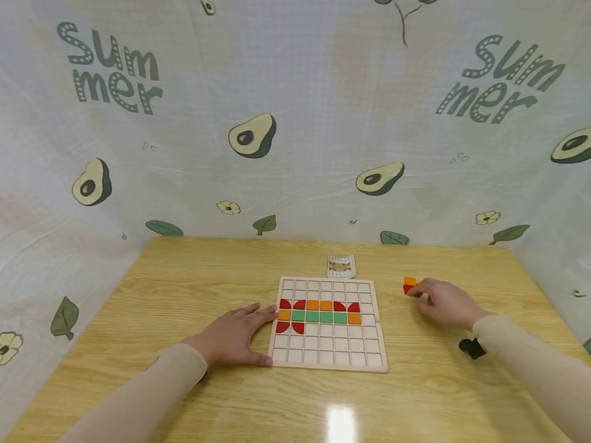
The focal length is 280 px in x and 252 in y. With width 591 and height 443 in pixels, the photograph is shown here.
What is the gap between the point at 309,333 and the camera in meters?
0.57

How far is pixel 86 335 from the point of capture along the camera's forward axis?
1.912 ft

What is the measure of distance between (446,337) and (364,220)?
32.9cm

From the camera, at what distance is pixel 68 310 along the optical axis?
543 millimetres

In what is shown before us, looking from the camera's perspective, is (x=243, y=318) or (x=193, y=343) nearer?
(x=193, y=343)

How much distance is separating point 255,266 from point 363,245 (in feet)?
0.99

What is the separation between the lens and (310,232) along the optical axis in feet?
2.50

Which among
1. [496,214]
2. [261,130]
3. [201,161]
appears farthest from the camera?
[496,214]

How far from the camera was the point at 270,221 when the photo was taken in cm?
72.6

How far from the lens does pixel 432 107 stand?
466 mm

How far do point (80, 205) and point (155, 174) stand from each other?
15.2 centimetres

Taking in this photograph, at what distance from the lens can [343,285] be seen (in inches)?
26.06

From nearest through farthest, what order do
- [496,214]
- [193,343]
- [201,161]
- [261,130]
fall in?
[193,343], [261,130], [201,161], [496,214]

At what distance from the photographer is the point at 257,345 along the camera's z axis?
54.9cm

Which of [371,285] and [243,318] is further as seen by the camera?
[371,285]

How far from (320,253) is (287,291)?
15.7 cm

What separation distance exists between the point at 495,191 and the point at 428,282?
10.68 inches

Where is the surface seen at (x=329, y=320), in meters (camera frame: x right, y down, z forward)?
(0.072, 0.230, 0.588)

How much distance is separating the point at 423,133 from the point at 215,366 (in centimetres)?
61.0

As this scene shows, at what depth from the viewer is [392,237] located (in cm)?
75.1

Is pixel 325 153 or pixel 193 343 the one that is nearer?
pixel 193 343

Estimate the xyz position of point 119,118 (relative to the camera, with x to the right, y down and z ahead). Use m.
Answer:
(-0.326, -0.213, 0.533)

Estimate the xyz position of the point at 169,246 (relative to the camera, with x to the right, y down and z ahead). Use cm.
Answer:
(-35.0, 7.8, 79.5)
